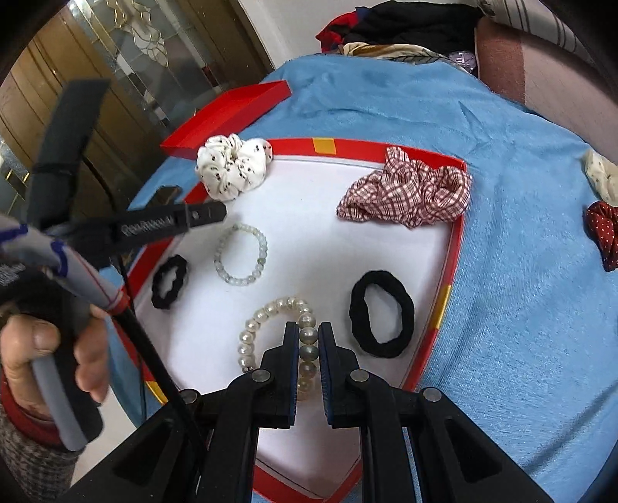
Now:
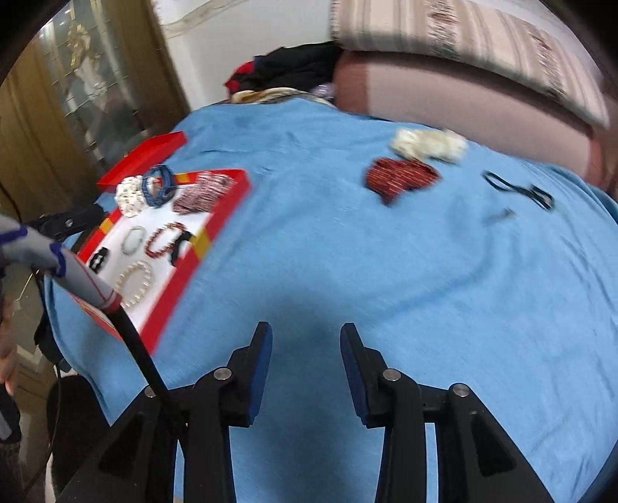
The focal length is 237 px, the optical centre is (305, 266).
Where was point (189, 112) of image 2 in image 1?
[273, 66]
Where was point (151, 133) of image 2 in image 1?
[227, 88]
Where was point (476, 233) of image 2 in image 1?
out of view
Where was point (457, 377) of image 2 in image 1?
out of view
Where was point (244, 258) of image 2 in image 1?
[494, 343]
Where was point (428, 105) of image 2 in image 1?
[582, 115]
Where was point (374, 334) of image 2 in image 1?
out of view
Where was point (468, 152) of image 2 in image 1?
out of view
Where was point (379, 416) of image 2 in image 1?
on the gripper
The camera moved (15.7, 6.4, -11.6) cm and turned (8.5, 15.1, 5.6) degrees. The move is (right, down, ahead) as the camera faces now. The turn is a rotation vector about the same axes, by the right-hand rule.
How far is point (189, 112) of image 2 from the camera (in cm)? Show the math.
Match in image 1: (273, 66)
Lens distortion: too large to triangulate
Depth by eye ≈ 91.8 cm
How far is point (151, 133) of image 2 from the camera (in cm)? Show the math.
Match in image 1: (227, 88)
Lens distortion: too large to triangulate
Depth by eye ≈ 81.5 cm
